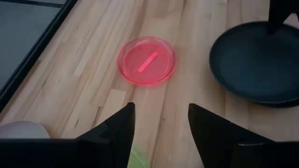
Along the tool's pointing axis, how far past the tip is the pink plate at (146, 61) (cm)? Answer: 30.7
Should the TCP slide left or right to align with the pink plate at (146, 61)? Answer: left
